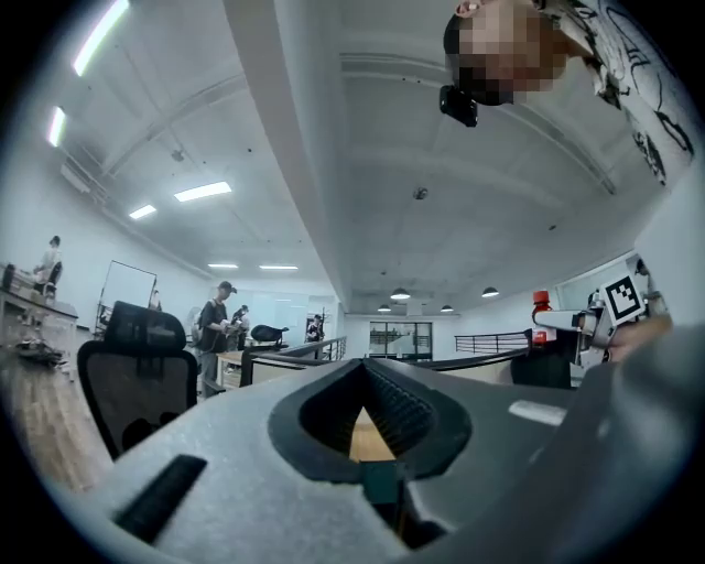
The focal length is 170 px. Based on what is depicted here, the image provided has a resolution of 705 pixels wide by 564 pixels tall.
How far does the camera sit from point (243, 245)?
15.507 ft

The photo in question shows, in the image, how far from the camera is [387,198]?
3.009 meters

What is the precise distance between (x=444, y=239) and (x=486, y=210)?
133.3 cm

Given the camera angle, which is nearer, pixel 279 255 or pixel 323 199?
pixel 323 199

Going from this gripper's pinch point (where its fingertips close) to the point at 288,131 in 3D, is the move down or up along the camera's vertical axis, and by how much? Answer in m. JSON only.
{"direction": "up", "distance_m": 0.883}

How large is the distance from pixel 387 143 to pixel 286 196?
2117 mm

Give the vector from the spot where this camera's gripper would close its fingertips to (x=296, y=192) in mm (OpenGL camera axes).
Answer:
(-469, 736, -1068)

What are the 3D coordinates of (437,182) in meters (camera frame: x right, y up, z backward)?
(1.452, 1.713, -2.518)

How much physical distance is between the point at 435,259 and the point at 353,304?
3.947 meters

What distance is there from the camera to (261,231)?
408.9 cm

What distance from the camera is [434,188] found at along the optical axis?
2.659 meters

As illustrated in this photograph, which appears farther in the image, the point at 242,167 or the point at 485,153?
the point at 242,167

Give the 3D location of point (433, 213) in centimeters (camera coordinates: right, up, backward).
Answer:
(167.8, 142.5, -325.7)

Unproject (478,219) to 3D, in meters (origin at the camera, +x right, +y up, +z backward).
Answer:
(2.842, 1.374, -3.210)

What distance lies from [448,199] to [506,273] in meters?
4.392

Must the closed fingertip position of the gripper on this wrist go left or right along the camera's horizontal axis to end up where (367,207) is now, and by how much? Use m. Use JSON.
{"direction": "right", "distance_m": 0.234}

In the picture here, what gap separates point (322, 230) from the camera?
170.4 centimetres

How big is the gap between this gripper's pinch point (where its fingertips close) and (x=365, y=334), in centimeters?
743.2

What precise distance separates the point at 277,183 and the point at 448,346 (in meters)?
8.623

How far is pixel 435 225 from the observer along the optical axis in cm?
359.9

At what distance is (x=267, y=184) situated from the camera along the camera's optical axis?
8.746ft

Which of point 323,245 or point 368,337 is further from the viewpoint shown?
point 368,337

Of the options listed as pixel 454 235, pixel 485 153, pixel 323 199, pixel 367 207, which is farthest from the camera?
pixel 454 235

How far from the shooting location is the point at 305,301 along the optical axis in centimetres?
523.9

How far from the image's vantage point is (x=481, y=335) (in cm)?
561.8

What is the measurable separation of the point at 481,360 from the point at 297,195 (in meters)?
1.674

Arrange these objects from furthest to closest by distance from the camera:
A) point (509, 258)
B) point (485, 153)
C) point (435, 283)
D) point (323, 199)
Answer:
point (435, 283), point (509, 258), point (485, 153), point (323, 199)
